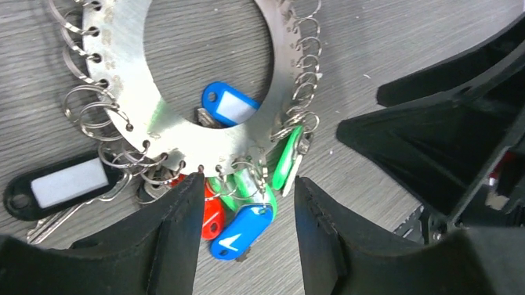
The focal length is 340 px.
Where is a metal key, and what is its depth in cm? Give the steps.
Position in the image: (305, 141)
Edge pixels: (287, 195), (307, 133)
Apparent size = √((307 - 287)² + (195 - 133)²) = 65 px
Actual size ≈ 4.7 cm
Distance from the camera = focal length × actual size / apparent size = 340 × 4.7 / 65 = 24.6 cm
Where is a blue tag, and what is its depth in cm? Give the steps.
Position in the image: (229, 106)
Edge pixels: (203, 91), (248, 118)
Apparent size = √((248 - 203)² + (118 - 91)²) = 52 px
Actual size ≈ 3.3 cm
Distance from the camera = focal length × actual size / apparent size = 340 × 3.3 / 52 = 21.6 cm
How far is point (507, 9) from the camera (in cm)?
49.6
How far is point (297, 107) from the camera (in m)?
0.236
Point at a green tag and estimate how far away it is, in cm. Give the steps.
Position in the image: (282, 169)
Edge pixels: (274, 188), (301, 126)
Apparent size = √((301 - 274)² + (188 - 126)²) = 68 px
Actual size ≈ 4.7 cm
Distance from the camera = focal length × actual size / apparent size = 340 × 4.7 / 68 = 23.5 cm
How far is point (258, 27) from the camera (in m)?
0.214
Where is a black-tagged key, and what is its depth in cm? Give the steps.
Position in the image: (47, 190)
Edge pixels: (54, 164), (69, 207)
Apparent size = √((69 - 54)² + (207 - 164)²) = 46 px
Actual size ≈ 2.1 cm
Distance from the camera = focal length × actual size / apparent size = 340 × 2.1 / 46 = 15.5 cm
